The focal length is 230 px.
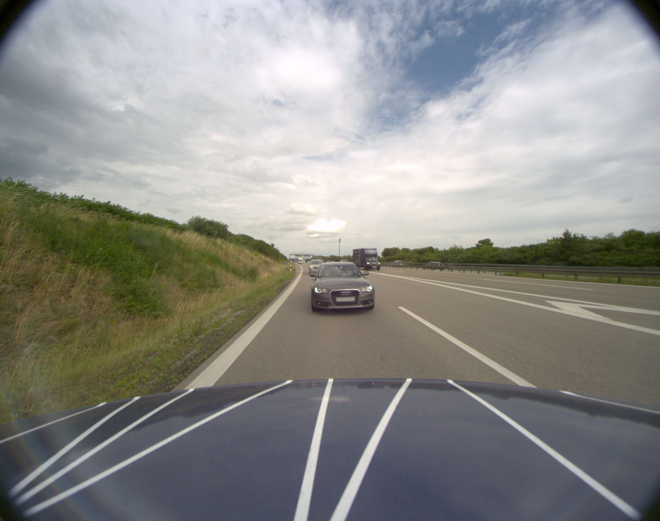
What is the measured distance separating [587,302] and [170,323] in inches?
543

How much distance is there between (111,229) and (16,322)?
27.8ft

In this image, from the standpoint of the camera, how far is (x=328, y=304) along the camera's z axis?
20.1ft

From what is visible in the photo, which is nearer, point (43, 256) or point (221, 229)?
point (43, 256)

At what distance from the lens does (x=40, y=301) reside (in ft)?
18.9

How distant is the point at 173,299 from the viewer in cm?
946

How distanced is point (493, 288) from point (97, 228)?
1929 cm

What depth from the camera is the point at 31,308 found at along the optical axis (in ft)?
18.2

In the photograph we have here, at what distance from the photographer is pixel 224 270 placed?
18117 millimetres

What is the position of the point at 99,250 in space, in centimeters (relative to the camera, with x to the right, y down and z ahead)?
(-904, -47, 906)

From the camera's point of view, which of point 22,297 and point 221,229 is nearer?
point 22,297

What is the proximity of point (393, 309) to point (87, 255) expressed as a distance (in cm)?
1053

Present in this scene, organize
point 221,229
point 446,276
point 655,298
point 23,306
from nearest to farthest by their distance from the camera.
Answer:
point 23,306
point 655,298
point 446,276
point 221,229

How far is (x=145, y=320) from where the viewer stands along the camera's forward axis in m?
7.28

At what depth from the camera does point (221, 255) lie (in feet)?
74.1

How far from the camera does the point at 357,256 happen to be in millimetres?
37778

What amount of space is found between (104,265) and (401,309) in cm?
1086

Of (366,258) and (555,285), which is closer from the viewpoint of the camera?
(555,285)

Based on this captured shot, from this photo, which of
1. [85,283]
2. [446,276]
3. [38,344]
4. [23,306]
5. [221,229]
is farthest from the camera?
[221,229]

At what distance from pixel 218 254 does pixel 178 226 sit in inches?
568

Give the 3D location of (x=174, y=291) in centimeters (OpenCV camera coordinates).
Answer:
(-686, 124, 1017)

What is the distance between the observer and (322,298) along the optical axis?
20.8 feet

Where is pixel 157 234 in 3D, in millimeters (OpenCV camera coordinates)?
(-11764, -1953, 15697)
